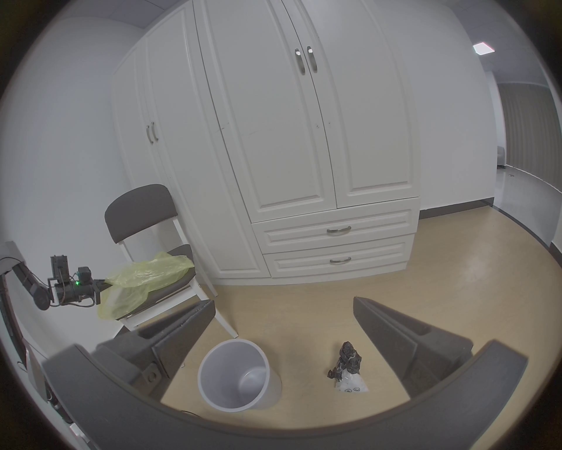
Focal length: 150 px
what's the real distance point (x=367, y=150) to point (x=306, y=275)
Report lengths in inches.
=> 26.8 in
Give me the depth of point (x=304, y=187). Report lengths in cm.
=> 60.6 cm
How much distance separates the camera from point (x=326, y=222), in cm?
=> 65.4 cm
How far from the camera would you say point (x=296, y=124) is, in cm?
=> 49.8 cm
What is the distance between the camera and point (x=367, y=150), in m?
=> 0.495 m
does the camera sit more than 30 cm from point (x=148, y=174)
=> yes
